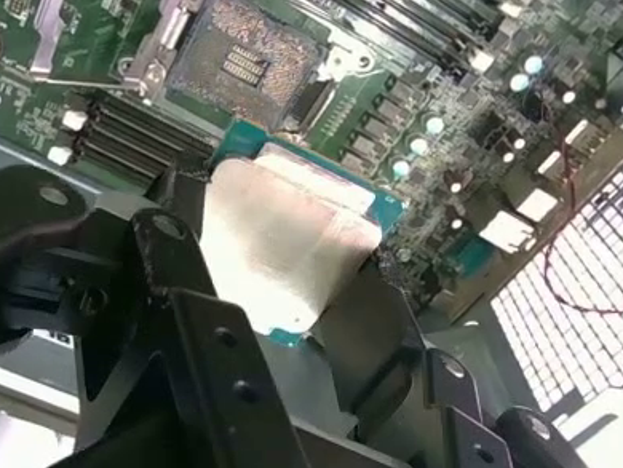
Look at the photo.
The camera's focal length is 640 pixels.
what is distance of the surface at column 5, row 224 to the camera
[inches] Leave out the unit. 3
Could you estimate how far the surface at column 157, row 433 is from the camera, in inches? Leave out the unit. 3
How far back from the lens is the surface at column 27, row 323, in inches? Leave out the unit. 4
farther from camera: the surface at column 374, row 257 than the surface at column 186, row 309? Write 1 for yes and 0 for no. 1
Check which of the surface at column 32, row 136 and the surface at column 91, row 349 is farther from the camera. surface at column 32, row 136
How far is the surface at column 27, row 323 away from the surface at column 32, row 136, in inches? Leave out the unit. 9
